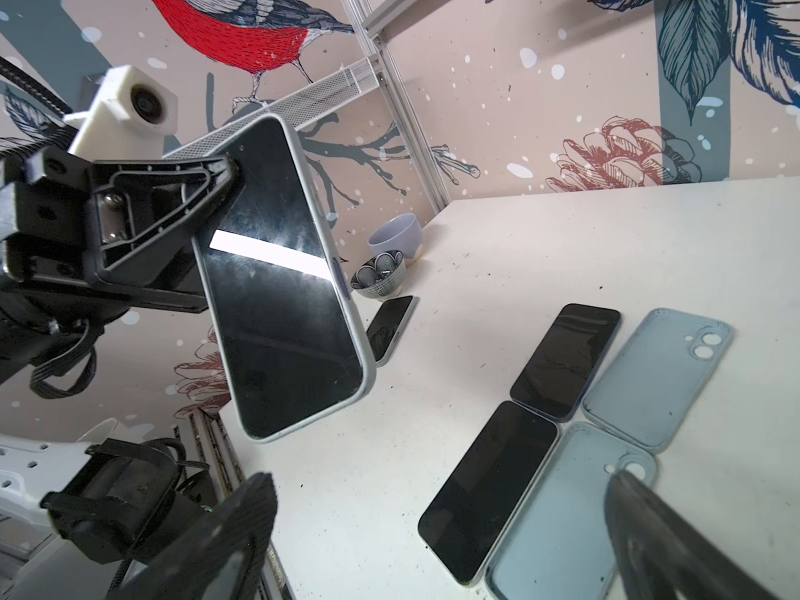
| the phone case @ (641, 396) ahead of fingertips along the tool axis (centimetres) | 17.6 |
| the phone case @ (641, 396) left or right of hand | right |
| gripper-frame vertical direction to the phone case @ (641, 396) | down |
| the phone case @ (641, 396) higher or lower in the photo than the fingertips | higher |
